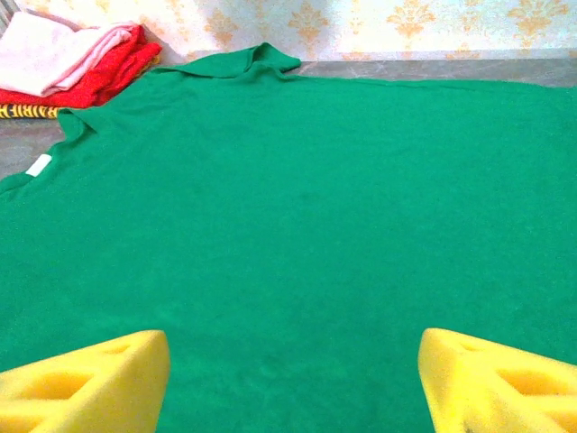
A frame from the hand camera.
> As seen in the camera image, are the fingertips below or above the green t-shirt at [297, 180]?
below
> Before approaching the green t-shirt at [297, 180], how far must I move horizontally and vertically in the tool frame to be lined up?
5 mm to the right; 44 mm down
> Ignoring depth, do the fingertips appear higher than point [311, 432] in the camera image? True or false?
true
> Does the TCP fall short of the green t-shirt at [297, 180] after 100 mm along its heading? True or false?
true
